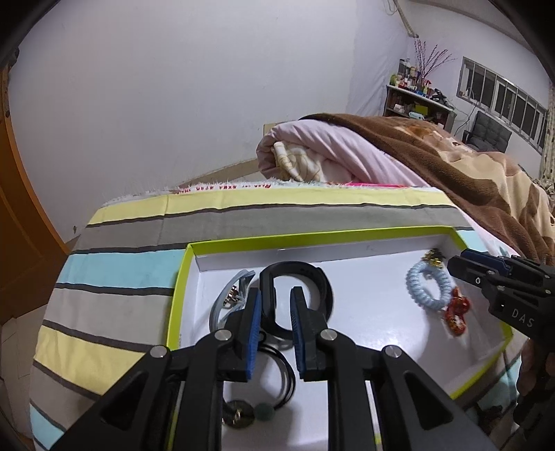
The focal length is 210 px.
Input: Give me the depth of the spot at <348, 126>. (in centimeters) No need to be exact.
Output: About 48 cm from the camera.
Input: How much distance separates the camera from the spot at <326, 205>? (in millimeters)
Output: Its depth is about 245 mm.
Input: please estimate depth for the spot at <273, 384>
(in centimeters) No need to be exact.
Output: Estimated at 11 cm.
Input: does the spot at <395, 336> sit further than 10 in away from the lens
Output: No
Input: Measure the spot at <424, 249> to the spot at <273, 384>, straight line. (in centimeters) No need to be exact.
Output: They're about 21 cm apart.
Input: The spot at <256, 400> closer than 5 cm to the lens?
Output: No
